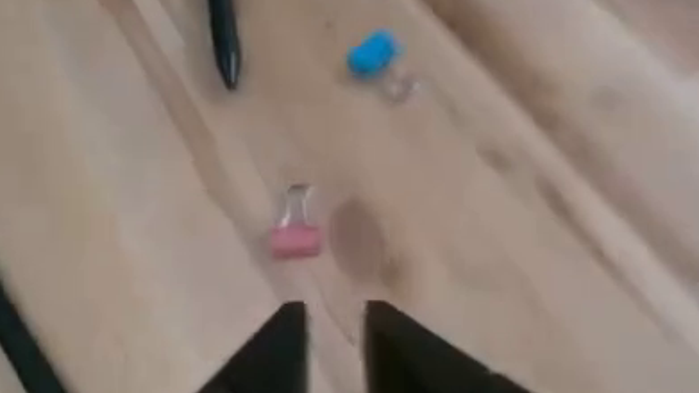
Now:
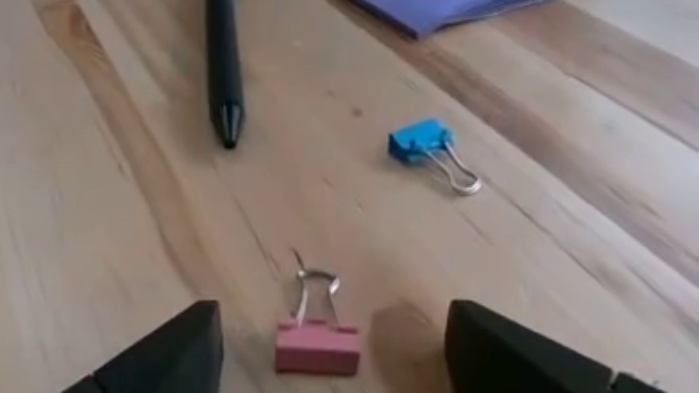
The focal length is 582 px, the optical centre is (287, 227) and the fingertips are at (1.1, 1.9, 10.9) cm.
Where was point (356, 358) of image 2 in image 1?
[319, 245]
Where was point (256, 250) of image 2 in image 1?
[257, 175]
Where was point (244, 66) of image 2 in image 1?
out of view
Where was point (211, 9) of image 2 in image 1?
out of view
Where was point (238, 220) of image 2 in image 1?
[244, 150]
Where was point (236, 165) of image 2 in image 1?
[240, 97]
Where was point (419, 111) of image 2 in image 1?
[377, 16]
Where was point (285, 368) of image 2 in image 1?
[277, 258]
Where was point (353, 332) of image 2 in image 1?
[317, 229]
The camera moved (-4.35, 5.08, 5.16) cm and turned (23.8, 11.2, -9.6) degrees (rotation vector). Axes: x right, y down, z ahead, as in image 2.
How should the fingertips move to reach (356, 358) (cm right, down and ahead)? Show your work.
In image 1: (319, 245)
Lens distortion: small
Without the rotation = (319, 245) rotated by (-23.8, -11.2, 9.6) degrees = (175, 502)
Disparity in x = 175 - 356 = -181 px
Pixels from centre = 175 - 287 = -112 px
Depth = (focal length * move right - pixels from centre * move ahead) / disparity = (582 * (-4.35) - (-112) * 5.16) / (-181) = (-2531.7 - (-577.92)) / (-181) = -1953.78 / (-181) = 10.8 cm
Right of the camera = (x - centre x) * depth / focal length = (356 - 287) * 10.8 / 582 = 1.3 cm
Down from the camera = (y - centre y) * depth / focal length = (358 - 227) * 10.8 / 582 = 2.4 cm
From the fingertips = (right, down, depth) - fingertips = (1.3, 2.4, 10.8) - (1.1, 1.9, 10.9) = (0.2, 0.5, -0.1) cm
Is that point where the fingertips would close? yes
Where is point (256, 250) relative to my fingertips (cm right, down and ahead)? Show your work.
In image 1: (257, 175)
Lens distortion: small
Without the rotation = (257, 175) rotated by (-23.8, -11.2, 9.6) degrees = (123, 411)
Disparity in y = 411 - 250 = 161 px
Pixels from centre = 411 - 227 = 184 px
Depth = (focal length * move down - pixels from centre * move ahead) / disparity = (582 * 5.08 - 184 * 5.16) / 161 = (2956.56 - 949.44) / 161 = 2007.12 / 161 = 12.5 cm
Right of the camera = (x - centre x) * depth / focal length = (256 - 287) * 12.5 / 582 = -0.7 cm
Down from the camera = (y - centre y) * depth / focal length = (250 - 227) * 12.5 / 582 = 0.5 cm
From the fingertips = (right, down, depth) - fingertips = (-0.7, 0.5, 12.5) - (1.1, 1.9, 10.9) = (-1.8, -1.4, 1.6) cm
Is that point where the fingertips would close? no
